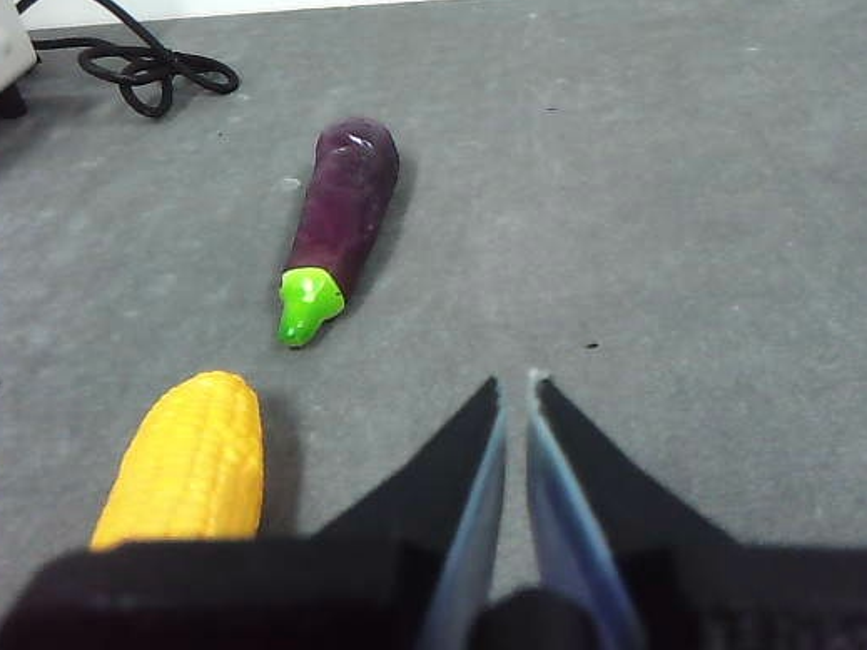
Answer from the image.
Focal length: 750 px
1. If the eggplant slides left in the image, does the sideways gap between it and the corn get smaller?
Yes.
2. In pixel coordinates with the origin at the top-left and y increasing downward, which has the smaller y value: the corn or the eggplant?
The eggplant.
3. If a depth image from this camera shows near things brighter, would the corn appear darker than the eggplant?
No.
4. Suppose an object were set at the exact midpoint of the eggplant and the corn. Would it show up left of the eggplant in the image?
Yes.
5. If objects in the photo were listed from top to bottom, which of the corn or the eggplant would come later?
The corn.
